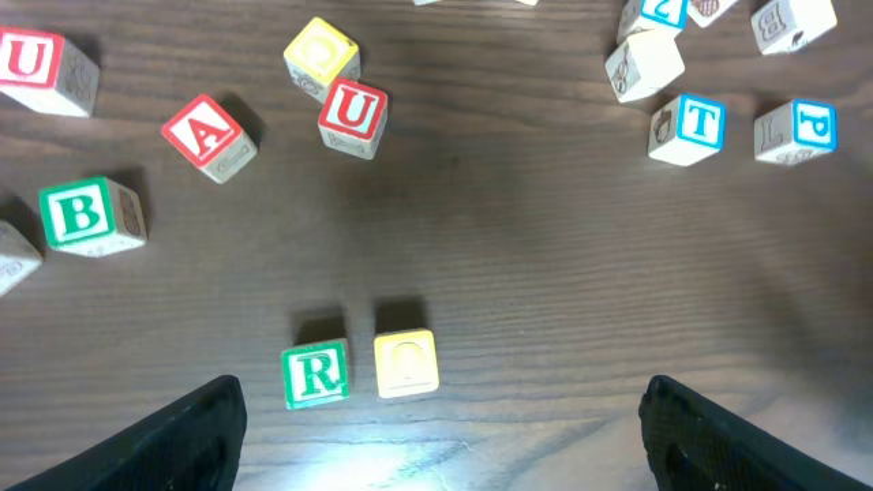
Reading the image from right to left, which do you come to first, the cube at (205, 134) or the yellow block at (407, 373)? the yellow block
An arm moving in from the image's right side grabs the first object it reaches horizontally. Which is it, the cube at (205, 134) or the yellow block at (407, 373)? the yellow block
